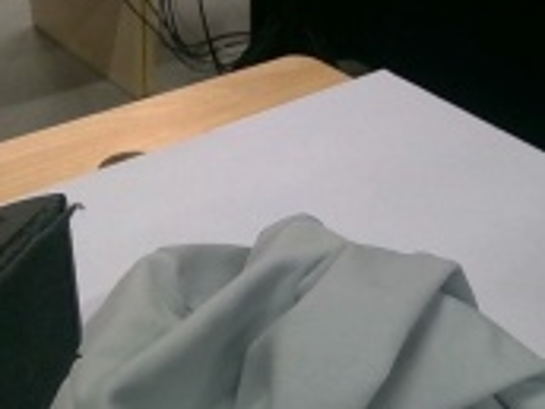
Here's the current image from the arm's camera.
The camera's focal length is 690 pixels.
depth of the garment seen at (346, 407)
0.206m

What depth would a depth sensor at the camera report for the surface at (397, 277)?
0.242m

I need to know if the surface at (492, 277) is closer than 1m to the camera.
yes

